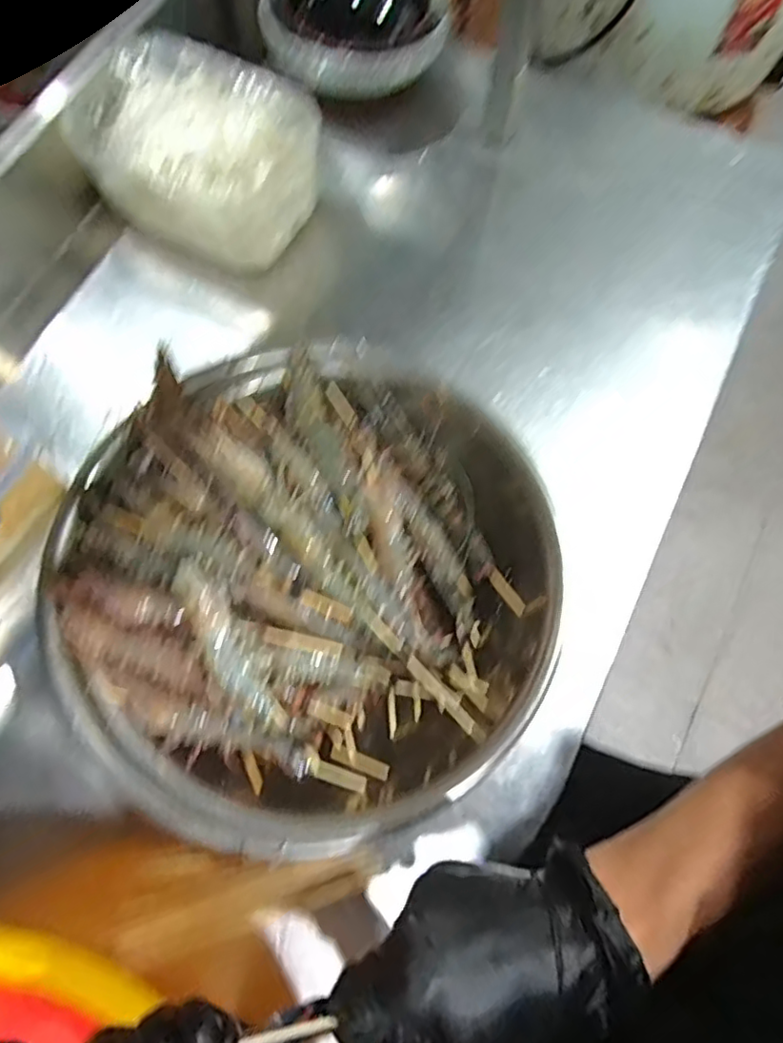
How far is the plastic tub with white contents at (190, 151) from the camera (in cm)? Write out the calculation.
Edges: (73, 98), (315, 206)
Real size: about 26.1 cm
Size in pixels = sqrt((315 - 73)^2 + (206 - 98)^2) = 265 px
Focal length: about 610 px
Distance from the camera = focal length * real size / size in pixels = 610 * 26.1 / 265 = 60.1 cm
